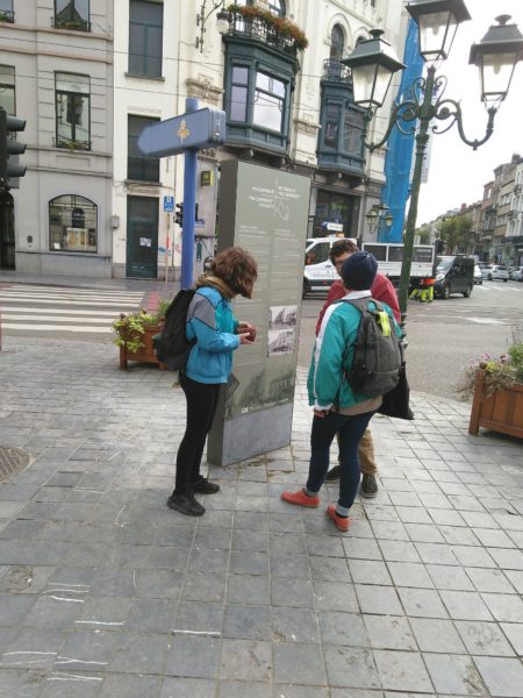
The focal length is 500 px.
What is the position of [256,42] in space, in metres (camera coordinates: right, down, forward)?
(-0.23, -13.34, 21.70)

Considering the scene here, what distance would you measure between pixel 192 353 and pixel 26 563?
152 centimetres

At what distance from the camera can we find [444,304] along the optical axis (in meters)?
20.4

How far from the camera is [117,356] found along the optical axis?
7.78 metres

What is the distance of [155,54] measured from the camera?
20281 millimetres

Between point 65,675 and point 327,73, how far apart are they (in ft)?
95.0

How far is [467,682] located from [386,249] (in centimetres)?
2056

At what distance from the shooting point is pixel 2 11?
19125 millimetres

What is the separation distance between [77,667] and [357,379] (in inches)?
78.0

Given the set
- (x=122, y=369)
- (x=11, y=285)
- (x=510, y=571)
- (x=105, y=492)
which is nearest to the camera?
(x=510, y=571)

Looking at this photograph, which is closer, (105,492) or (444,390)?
(105,492)

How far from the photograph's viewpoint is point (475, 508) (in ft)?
12.2

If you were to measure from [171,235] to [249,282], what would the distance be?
19628 mm

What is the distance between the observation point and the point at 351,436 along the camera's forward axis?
126 inches

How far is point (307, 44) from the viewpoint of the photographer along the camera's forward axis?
23.9m

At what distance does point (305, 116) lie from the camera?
2559 cm

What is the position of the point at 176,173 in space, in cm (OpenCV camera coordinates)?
(-367, -750, 2138)

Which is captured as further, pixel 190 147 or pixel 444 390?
pixel 444 390

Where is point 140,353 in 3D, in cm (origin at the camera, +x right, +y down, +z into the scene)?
(-171, 6, 700)

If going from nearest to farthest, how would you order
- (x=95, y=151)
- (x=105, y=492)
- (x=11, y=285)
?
(x=105, y=492), (x=11, y=285), (x=95, y=151)

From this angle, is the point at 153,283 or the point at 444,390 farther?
the point at 153,283

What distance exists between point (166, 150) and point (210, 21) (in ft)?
61.8

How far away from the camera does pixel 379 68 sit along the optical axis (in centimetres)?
607
